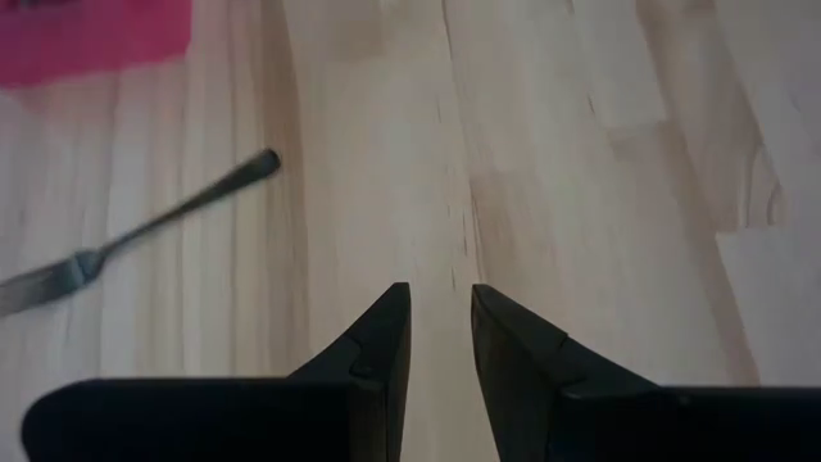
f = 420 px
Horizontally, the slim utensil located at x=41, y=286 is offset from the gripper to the left.
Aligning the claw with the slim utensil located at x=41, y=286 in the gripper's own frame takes 265 mm to the left and 74 mm down.
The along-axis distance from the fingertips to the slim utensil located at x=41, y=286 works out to 154 mm.
